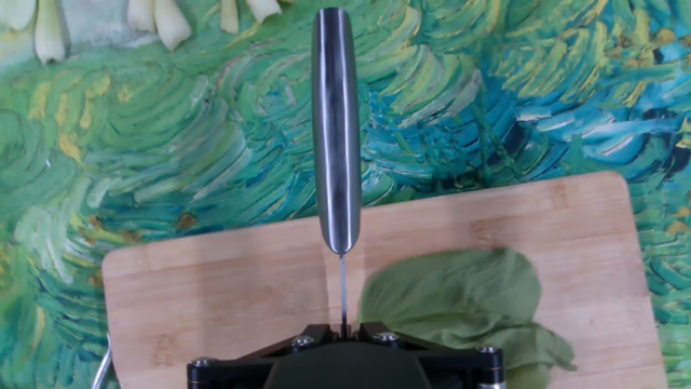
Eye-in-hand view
is the point at (99, 327) more distant from the lens than the knife
Answer in JSON.
Answer: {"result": true}
What's the range from the camera to the point at (477, 102) (mm)? Roughly is fine. Answer in JSON.
Answer: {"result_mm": 235}
the depth at the point at (27, 233) (mm)? Roughly is fine. Answer in JSON.
Answer: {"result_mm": 276}
pakchoi visible? Answer in JSON.
Answer: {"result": true}
